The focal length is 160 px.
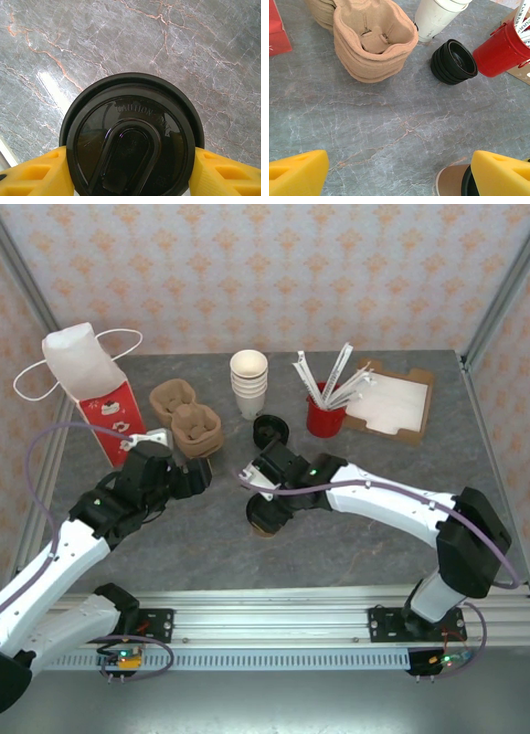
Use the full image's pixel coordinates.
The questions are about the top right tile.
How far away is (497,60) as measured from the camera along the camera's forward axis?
0.369 m

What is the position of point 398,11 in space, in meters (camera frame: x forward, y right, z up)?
(0.242, 0.001, 0.132)

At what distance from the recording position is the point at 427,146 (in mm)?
302

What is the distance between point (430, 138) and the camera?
0.309 meters

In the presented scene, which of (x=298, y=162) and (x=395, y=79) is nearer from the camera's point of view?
(x=298, y=162)

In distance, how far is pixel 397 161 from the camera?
275 mm

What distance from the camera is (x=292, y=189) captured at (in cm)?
6.4

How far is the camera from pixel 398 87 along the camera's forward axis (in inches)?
12.69

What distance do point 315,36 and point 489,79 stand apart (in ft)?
1.373

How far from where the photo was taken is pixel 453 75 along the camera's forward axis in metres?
0.317

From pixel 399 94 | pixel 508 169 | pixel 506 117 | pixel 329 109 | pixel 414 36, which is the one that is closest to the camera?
pixel 508 169

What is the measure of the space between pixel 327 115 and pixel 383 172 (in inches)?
5.19

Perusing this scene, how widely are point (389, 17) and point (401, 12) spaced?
0.069ft

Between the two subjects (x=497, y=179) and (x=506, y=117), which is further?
(x=506, y=117)

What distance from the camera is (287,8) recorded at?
29.8 cm

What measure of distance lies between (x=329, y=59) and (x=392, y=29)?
129 mm

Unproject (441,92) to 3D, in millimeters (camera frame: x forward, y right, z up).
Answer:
(353, 96, 13)
